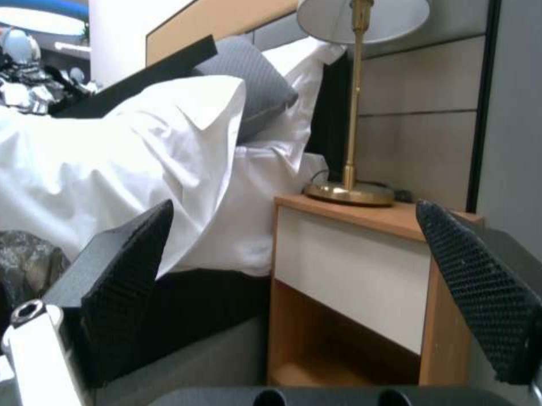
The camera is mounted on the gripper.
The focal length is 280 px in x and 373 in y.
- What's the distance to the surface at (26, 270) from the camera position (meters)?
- 0.23 m
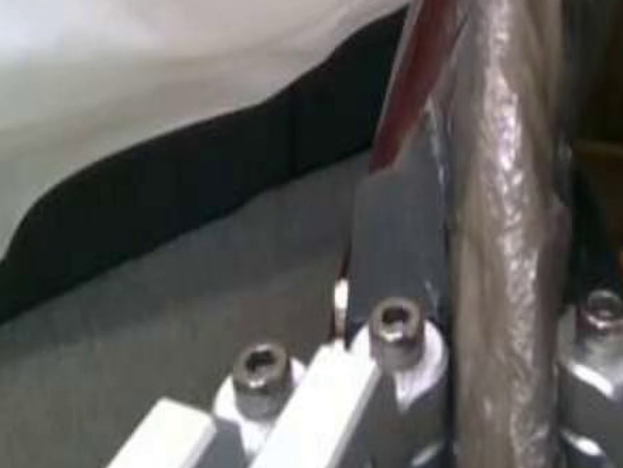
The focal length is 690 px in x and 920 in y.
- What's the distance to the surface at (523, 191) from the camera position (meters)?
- 0.10 m
